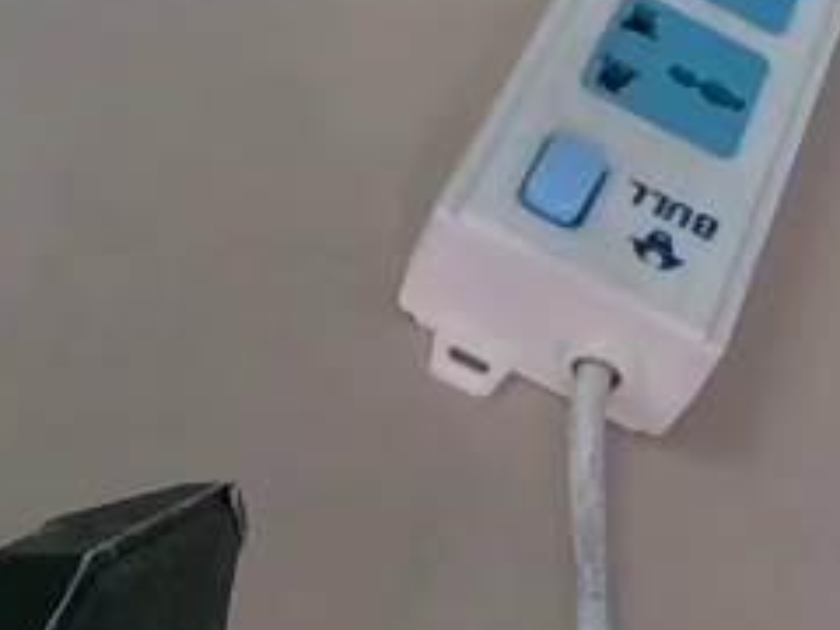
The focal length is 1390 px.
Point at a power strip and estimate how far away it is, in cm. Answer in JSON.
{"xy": [596, 229], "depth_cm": 23.4}
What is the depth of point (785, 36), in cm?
27.7
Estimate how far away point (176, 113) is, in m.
0.271
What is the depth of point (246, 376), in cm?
24.9
